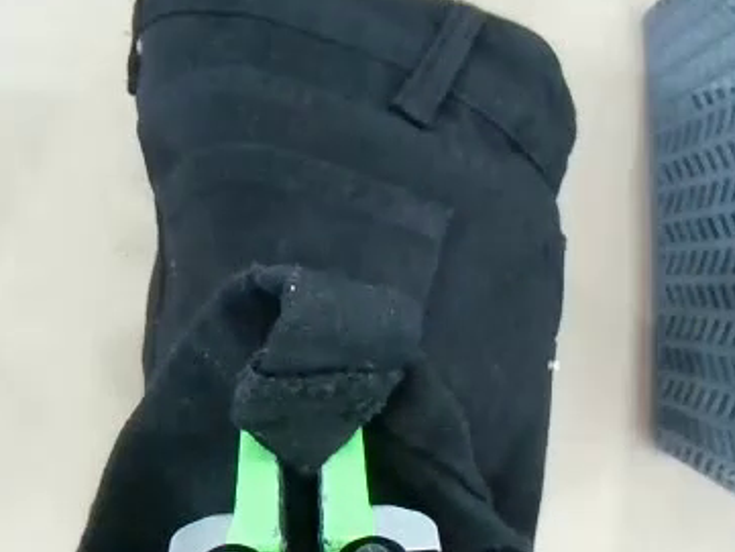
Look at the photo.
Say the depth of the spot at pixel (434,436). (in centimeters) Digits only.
14.7

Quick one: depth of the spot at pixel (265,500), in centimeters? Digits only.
11.5

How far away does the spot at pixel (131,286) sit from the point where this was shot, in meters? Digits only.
0.386

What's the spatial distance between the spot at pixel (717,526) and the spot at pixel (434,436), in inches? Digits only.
14.6

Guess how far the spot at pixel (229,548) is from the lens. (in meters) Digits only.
0.102

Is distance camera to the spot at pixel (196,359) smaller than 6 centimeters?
nope

